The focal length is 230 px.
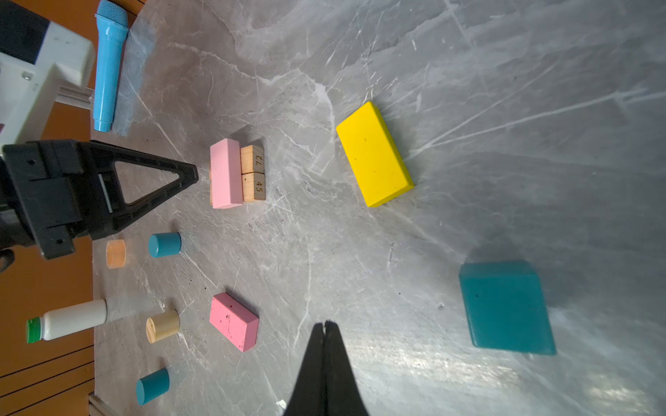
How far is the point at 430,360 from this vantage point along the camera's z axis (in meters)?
0.14

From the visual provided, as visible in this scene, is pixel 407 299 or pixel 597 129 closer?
pixel 597 129

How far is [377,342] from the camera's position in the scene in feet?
0.54

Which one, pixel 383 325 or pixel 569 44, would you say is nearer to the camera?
pixel 569 44

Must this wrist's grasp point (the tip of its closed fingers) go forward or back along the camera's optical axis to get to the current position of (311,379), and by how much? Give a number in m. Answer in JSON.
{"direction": "back", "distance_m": 0.029}

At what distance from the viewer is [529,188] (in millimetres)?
120

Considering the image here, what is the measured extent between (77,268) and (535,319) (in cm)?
85.1

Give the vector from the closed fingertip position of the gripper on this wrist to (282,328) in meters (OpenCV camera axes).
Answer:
(-0.038, 0.059, 0.120)

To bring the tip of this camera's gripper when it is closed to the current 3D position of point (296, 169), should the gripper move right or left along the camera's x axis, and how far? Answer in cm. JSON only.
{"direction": "left", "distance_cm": 2.5}

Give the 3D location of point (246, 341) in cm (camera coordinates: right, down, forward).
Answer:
(-7.5, 12.5, 22.4)

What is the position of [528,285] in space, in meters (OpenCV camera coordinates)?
(0.085, 0.033, 0.097)

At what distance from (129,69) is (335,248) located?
0.56 meters

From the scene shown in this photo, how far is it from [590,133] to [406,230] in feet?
0.32

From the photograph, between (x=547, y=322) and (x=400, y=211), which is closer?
(x=547, y=322)

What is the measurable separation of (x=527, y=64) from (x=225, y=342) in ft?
1.11

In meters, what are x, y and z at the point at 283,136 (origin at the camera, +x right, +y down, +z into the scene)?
(-0.039, -0.058, 0.220)

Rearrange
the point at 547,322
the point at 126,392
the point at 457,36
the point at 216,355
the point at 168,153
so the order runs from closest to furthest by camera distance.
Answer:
the point at 547,322 < the point at 457,36 < the point at 216,355 < the point at 168,153 < the point at 126,392

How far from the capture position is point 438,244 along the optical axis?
14.3 cm

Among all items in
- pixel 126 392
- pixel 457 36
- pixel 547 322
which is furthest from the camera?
pixel 126 392

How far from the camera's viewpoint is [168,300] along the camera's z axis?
1.124ft

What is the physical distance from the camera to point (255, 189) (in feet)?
0.73

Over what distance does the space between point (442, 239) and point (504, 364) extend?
0.221 ft

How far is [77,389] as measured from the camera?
562 mm

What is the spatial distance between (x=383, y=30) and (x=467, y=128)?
3.58 inches

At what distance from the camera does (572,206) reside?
111mm

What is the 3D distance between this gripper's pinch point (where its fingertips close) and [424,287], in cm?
8.3

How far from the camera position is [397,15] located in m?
0.16
